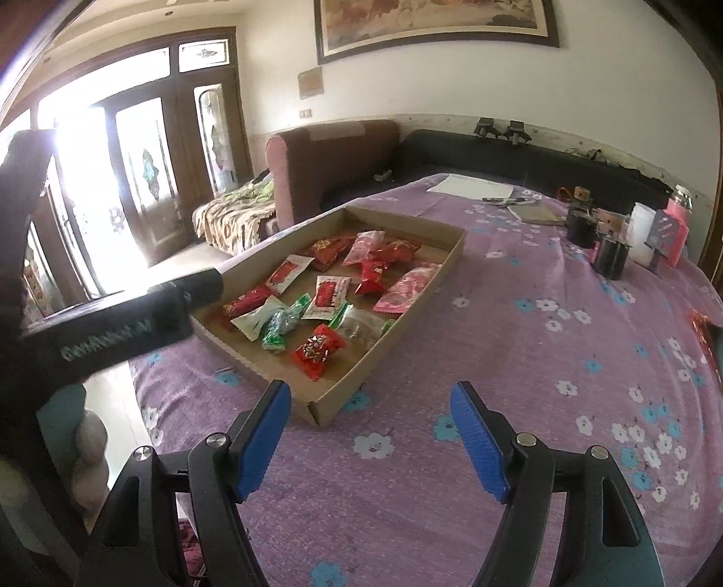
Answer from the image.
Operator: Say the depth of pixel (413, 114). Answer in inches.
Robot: Estimated at 63.0 in.
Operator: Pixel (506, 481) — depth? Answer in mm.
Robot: Somewhere near 60 mm.
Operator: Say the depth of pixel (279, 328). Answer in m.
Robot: That's 0.241 m.
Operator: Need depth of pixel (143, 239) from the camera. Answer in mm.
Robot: It's roughly 2126 mm from the lens.
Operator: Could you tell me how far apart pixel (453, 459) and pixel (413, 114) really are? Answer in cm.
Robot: ~209.6 cm
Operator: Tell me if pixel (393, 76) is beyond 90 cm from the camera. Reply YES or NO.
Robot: YES
